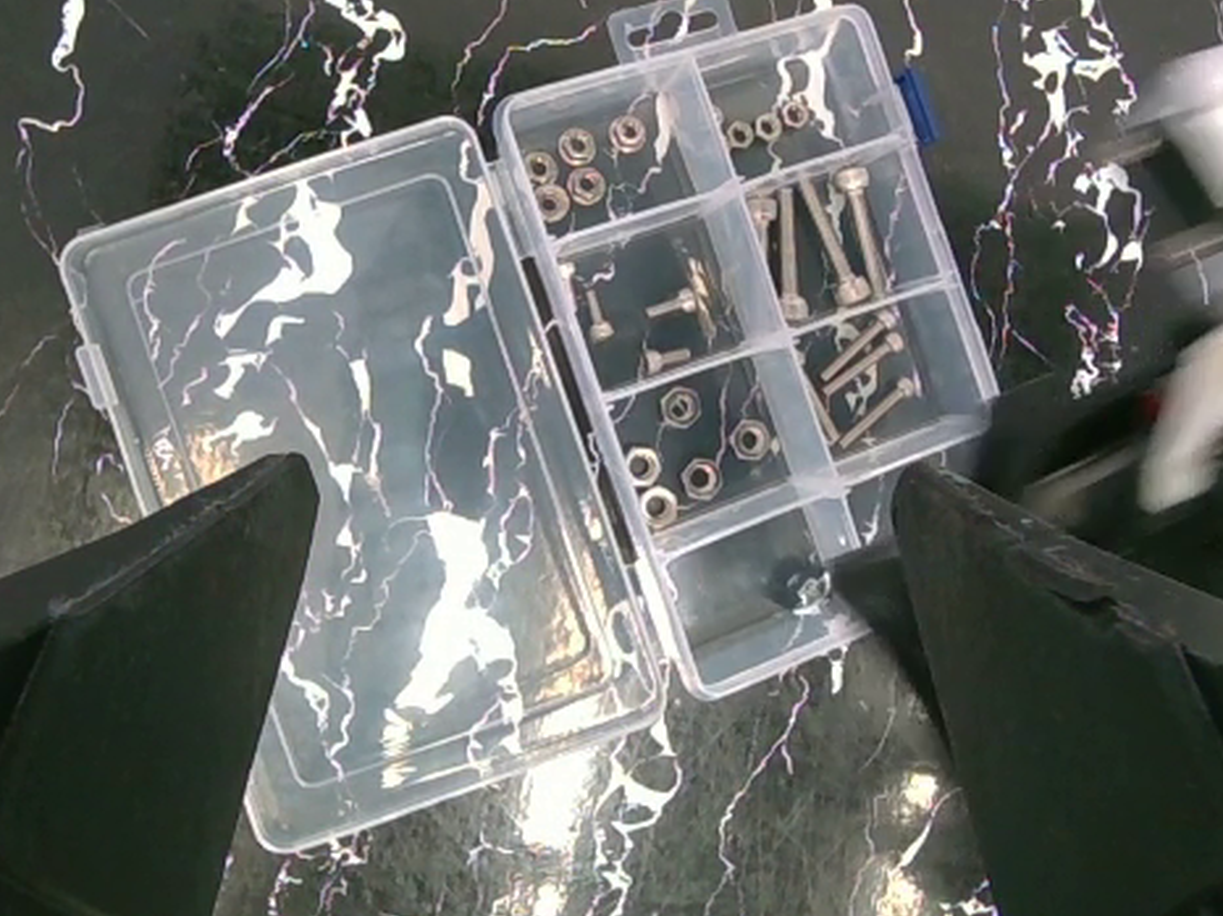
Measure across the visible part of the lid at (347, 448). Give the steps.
Real size ≈ 21.2 cm
Edge pixels: (253, 178), (465, 788)
Apparent size = √((465 - 253)² + (788 - 178)²) = 646 px
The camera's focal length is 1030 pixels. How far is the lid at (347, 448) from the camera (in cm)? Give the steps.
Depth = focal length × real size / apparent size = 1030 × 21.2 / 646 = 33.8 cm
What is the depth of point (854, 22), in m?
0.345
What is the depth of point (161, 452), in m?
0.324
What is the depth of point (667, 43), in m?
0.364
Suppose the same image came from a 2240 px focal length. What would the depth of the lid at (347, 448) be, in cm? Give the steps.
Depth = focal length × real size / apparent size = 2240 × 21.2 / 646 = 73.5 cm
